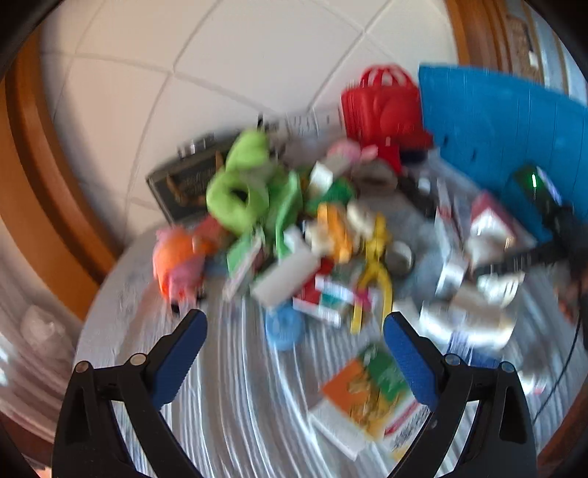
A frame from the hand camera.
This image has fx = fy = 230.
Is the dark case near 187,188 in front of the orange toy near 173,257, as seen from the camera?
no

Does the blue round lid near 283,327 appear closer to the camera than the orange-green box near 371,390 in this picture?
no

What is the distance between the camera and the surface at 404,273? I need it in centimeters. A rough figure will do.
30

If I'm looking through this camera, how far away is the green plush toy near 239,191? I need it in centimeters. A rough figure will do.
35

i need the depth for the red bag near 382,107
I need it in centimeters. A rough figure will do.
48

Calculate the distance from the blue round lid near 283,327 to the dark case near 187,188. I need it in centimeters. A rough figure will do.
44

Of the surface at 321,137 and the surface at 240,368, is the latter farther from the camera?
no

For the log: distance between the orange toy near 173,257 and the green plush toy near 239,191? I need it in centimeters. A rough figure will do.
16

